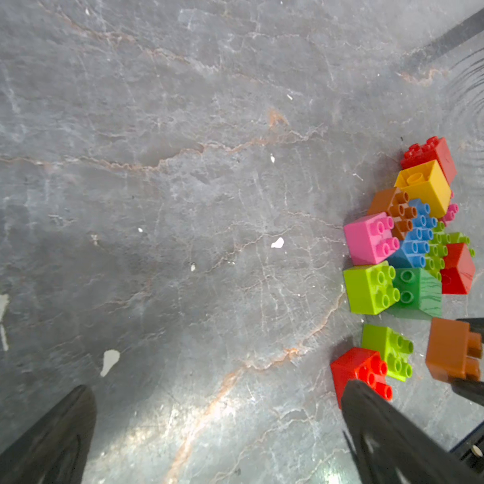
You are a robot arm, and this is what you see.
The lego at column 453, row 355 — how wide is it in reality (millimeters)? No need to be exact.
From the image, the width of the lego at column 453, row 355 is estimated at 34 millimetres.
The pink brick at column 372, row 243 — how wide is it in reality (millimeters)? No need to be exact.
From the image, the width of the pink brick at column 372, row 243 is estimated at 36 millimetres.
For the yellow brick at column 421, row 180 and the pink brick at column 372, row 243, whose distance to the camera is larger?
For the yellow brick at column 421, row 180 versus the pink brick at column 372, row 243, the deeper object is the yellow brick.
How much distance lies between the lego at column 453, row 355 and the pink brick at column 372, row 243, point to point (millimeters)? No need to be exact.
The segment joining the lego at column 453, row 355 and the pink brick at column 372, row 243 has a length of 81 millimetres.
